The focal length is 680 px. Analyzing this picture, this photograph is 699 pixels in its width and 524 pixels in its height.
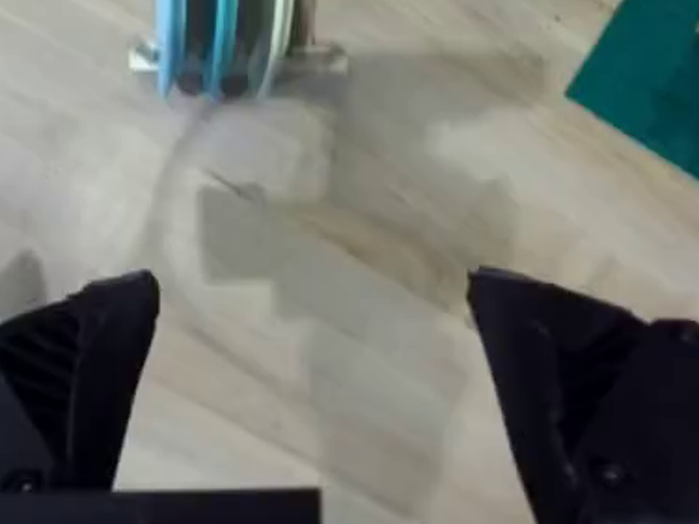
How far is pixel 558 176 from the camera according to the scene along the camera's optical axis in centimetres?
44.1

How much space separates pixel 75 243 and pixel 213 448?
16.0 cm

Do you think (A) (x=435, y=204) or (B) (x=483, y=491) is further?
(B) (x=483, y=491)

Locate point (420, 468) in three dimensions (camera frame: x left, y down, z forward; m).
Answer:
(-0.047, 0.140, 0.471)

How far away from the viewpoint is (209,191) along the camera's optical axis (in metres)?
0.41

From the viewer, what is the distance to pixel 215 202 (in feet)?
1.37

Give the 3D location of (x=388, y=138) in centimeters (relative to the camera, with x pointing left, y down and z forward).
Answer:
(-2.4, -7.6, 42.2)

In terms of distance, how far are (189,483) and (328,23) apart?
0.31m

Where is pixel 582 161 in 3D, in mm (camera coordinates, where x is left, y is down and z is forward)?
(-147, -64, 441)

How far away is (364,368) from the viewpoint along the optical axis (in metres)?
0.45

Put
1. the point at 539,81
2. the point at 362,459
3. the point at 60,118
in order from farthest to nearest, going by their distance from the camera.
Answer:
the point at 362,459 > the point at 539,81 > the point at 60,118

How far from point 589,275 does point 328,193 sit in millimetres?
180

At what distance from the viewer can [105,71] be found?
0.39m

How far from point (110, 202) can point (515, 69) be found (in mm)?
261

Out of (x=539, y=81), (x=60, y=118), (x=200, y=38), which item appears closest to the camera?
(x=200, y=38)

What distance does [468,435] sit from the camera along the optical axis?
47.0cm

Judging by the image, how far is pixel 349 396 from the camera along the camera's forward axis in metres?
0.45

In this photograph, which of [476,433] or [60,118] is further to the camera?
[476,433]

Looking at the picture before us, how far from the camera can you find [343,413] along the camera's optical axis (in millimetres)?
455

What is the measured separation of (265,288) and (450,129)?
15.2 centimetres

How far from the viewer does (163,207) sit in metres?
0.41

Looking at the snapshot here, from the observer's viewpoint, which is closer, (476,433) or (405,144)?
(405,144)

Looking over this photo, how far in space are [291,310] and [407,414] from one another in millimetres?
106
